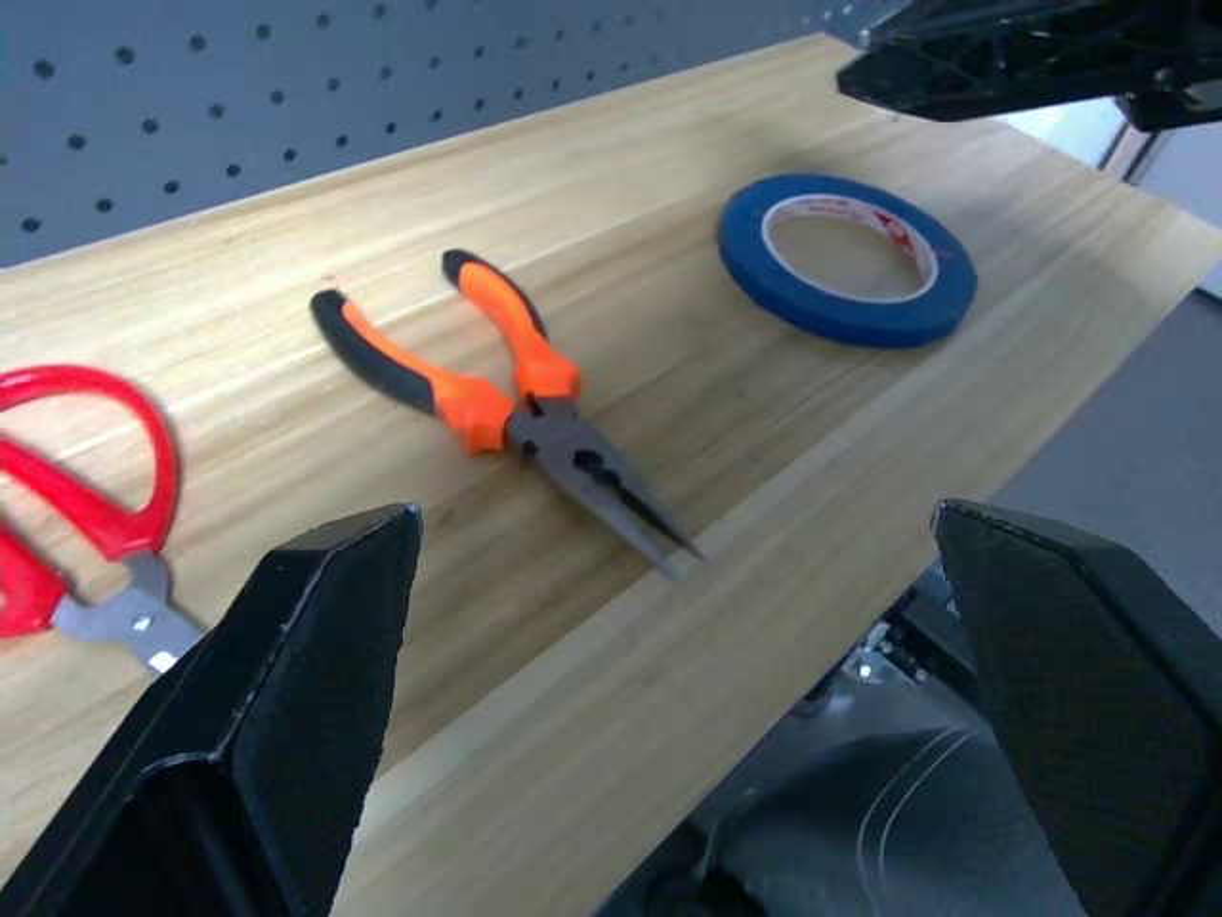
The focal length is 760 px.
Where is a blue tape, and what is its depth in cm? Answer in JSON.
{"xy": [913, 319], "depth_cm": 29.8}
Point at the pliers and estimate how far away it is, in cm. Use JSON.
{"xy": [541, 428], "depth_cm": 23.2}
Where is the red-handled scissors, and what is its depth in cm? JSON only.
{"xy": [138, 619], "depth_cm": 18.9}
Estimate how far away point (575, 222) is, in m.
0.33
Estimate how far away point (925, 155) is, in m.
0.42
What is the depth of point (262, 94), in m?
0.29
